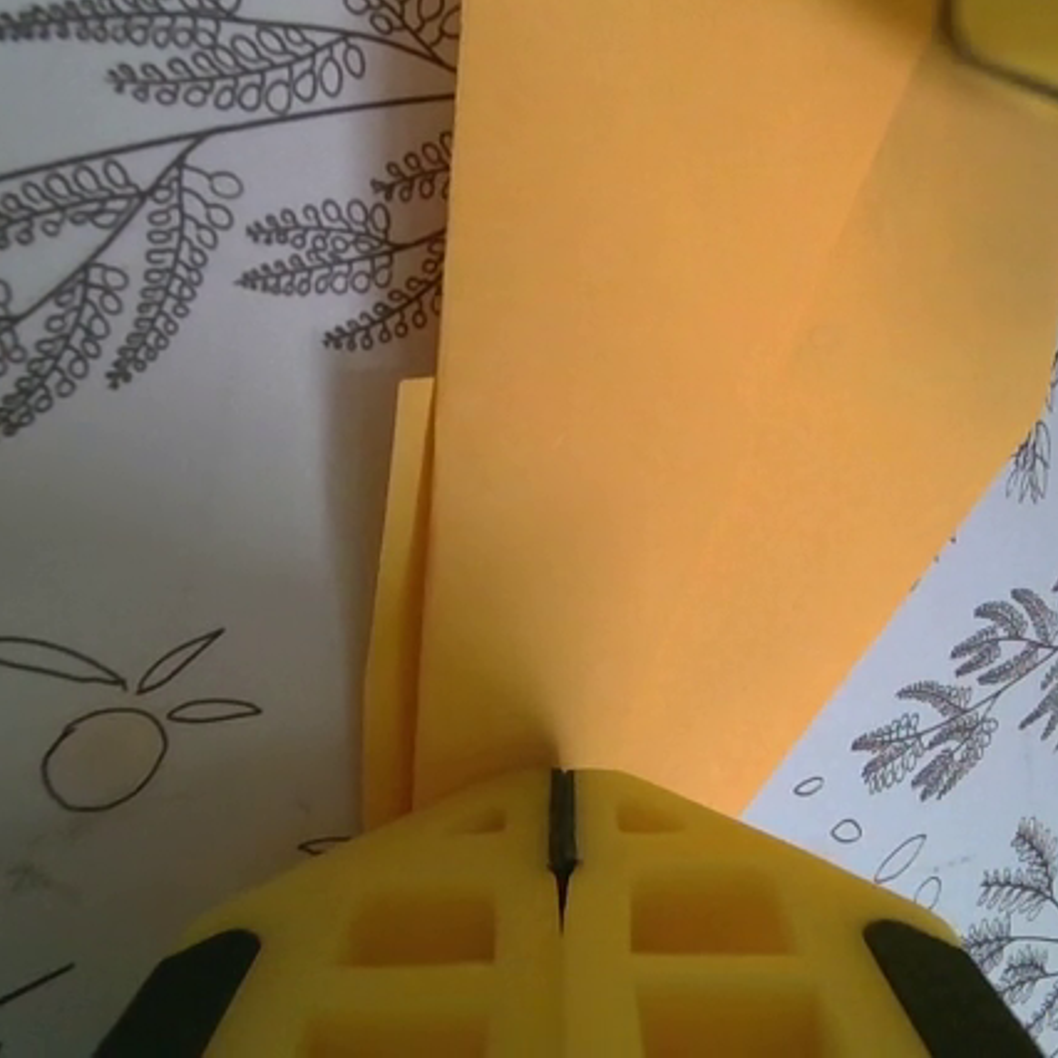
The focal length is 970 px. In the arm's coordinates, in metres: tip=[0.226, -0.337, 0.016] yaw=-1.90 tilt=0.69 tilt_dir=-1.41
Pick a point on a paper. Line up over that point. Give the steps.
Paper: at (684, 363)
Going straight down, the gripper lands at: (543, 805)
Error right in the picture ≈ 0.013 m
Error up in the picture ≈ 0.043 m
Picture right, in the arm's axes = (cos(yaw), sin(yaw)) = (cos(-1.90), sin(-1.90)) = (-0.323, -0.946)
Picture up, in the arm's axes = (-sin(yaw), cos(yaw)) = (0.946, -0.323)
Move = error right × picture right + error up × picture up = 0.013 × (-0.323, -0.946) + 0.043 × (0.946, -0.323) = (0.036, -0.026) m
New position = tip + move = (0.226, -0.337) + (0.036, -0.026) = (0.262, -0.363) m
Length of the move = √(0.036² + (-0.026)²) = 0.044 m
Lined up before the move (within 0.02 m)? 0.044 ≥ 0.02, so no
